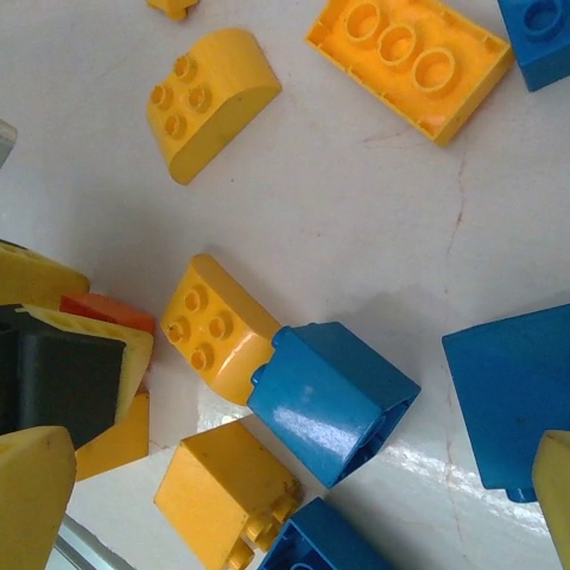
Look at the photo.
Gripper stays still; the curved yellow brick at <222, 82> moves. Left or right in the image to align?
Right

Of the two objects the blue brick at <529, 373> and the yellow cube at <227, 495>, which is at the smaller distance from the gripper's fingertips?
The blue brick

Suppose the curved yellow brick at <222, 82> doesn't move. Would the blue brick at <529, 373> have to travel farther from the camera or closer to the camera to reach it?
Farther

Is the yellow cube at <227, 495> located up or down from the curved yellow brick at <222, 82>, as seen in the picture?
Down

